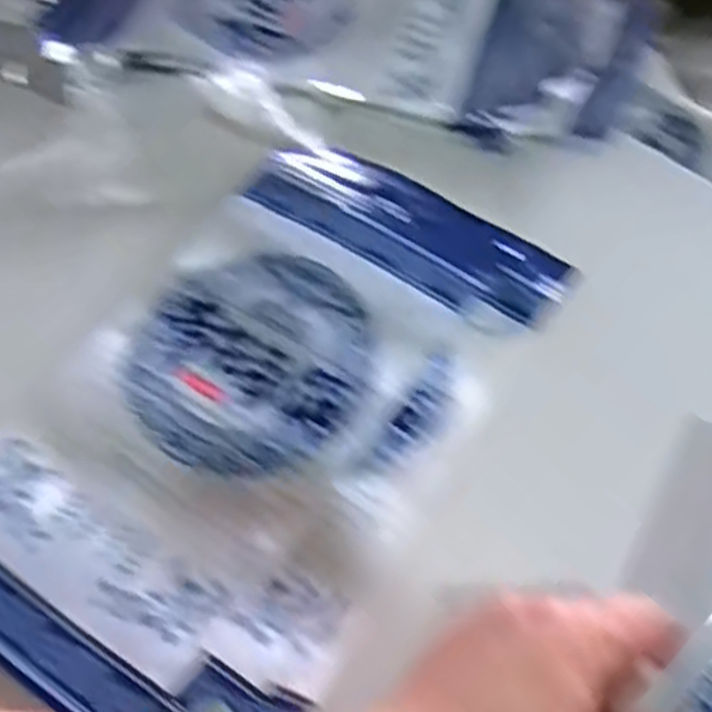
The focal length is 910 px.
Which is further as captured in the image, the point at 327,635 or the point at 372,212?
the point at 372,212

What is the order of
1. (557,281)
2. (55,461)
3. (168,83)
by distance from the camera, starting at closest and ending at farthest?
(55,461)
(557,281)
(168,83)

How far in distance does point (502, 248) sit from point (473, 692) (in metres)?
0.275

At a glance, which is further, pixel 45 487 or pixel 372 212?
pixel 372 212

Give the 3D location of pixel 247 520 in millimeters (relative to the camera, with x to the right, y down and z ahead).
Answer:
(-49, 74, 414)

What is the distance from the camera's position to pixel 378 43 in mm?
593

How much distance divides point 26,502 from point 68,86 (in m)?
0.280

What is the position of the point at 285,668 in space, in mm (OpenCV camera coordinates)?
(-29, 129, 379)

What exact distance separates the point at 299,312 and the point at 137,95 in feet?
0.661

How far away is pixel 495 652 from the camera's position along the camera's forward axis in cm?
30.8

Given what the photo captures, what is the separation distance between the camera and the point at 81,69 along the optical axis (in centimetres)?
57.3

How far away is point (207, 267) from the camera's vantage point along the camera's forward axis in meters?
0.487

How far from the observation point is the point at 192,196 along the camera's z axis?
1.739ft

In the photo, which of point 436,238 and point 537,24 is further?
point 537,24

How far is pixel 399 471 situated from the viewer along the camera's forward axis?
43.1cm

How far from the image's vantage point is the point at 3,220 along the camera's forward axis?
0.513 meters

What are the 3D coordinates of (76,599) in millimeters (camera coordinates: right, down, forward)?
(-119, 104, 391)

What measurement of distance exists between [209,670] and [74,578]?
0.073m

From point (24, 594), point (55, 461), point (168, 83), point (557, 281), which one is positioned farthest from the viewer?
point (168, 83)

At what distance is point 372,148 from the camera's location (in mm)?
558

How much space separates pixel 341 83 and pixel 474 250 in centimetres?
14.9

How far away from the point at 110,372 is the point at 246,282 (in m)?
0.082

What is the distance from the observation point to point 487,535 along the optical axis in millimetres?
430
